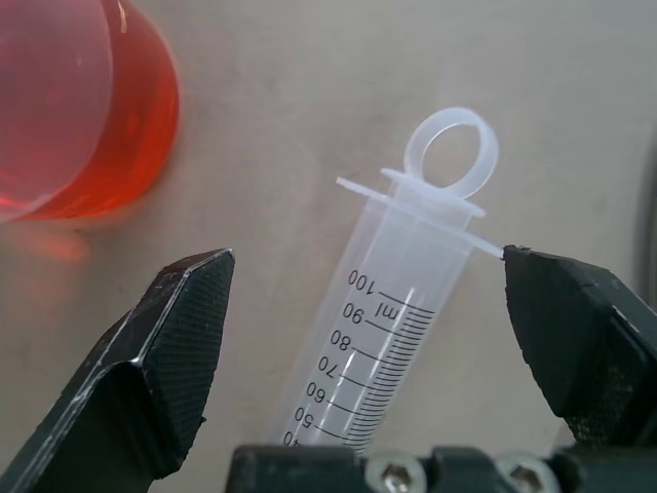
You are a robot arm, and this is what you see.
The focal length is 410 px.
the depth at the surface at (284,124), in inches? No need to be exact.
Measured from the camera, the surface at (284,124) is 6 inches away.

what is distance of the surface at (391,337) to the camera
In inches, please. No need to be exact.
From where the picture was taken, the surface at (391,337) is about 5 inches away.

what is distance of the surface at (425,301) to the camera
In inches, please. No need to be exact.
The surface at (425,301) appears at a camera distance of 5 inches.

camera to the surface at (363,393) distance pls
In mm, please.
Measured from the camera, the surface at (363,393) is 129 millimetres away.

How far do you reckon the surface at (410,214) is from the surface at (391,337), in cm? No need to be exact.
In the real scene, the surface at (410,214) and the surface at (391,337) are separated by 4 centimetres, point to point.

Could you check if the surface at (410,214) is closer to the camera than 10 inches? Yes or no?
Yes

